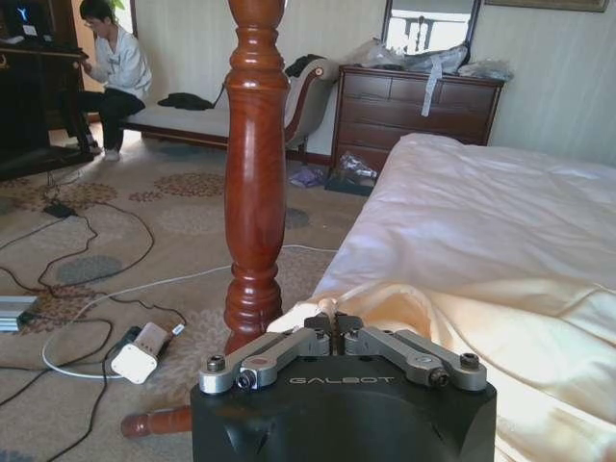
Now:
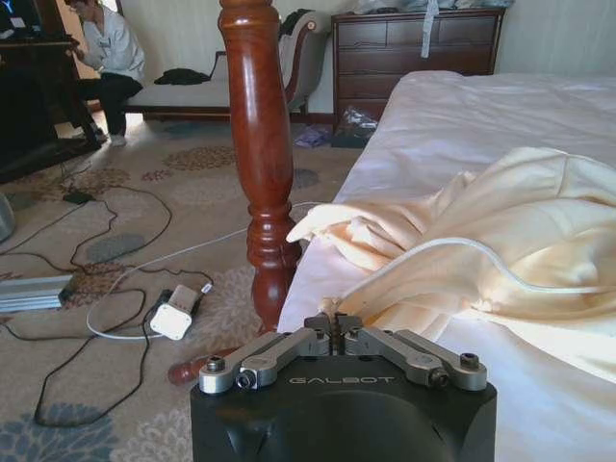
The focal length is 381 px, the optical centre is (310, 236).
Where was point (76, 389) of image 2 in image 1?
[14, 432]
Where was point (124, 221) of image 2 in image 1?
[103, 242]
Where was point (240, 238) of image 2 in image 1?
[221, 275]
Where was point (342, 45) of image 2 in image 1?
[346, 94]
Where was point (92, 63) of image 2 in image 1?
[99, 77]
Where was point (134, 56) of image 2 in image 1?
[141, 76]
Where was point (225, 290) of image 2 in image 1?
[198, 332]
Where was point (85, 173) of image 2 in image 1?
[72, 185]
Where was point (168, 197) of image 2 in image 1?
[154, 222]
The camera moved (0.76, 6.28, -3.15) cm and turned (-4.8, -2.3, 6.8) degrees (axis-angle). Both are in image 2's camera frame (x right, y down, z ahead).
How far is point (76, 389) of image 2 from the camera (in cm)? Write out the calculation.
In image 1: (14, 432)
Lens distortion: small
Corrected for the turn = (14, 432) rotated by (4.8, 2.3, -6.8) degrees = (70, 419)
Shift in y = 419 - 389 = 30 px
Pixels from centre = 419 - 236 = 183 px
Depth = (focal length * move down - pixels from centre * move ahead) / shift = (381 * 6.28 - 183 * (-3.15)) / 30 = (2392.68 - (-576.45)) / 30 = 2969.13 / 30 = 99.0 cm
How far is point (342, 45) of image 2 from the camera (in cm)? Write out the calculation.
In image 1: (346, 94)
Lens distortion: small
Corrected for the turn = (346, 94) rotated by (4.8, 2.3, -6.8) degrees = (343, 51)
Shift in y = 51 - 45 = 6 px, too small to triangulate
Depth ~ 283.3 cm
